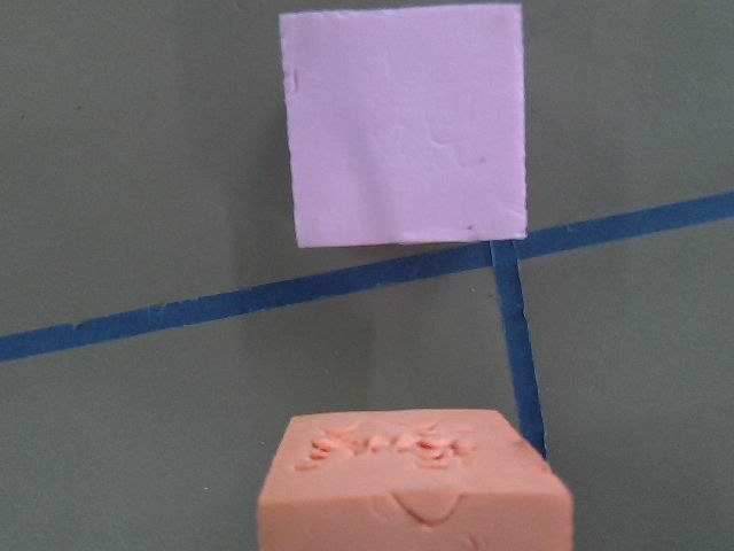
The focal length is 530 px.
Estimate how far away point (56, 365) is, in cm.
20.4
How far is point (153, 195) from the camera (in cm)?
19.6
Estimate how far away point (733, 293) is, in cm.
20.8
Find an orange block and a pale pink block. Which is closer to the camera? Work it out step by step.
Orange block: at (414, 479), depth ~ 11.0 cm
Pale pink block: at (406, 98), depth ~ 13.8 cm
Comparison: 11.0 < 13.8
Closer: orange block
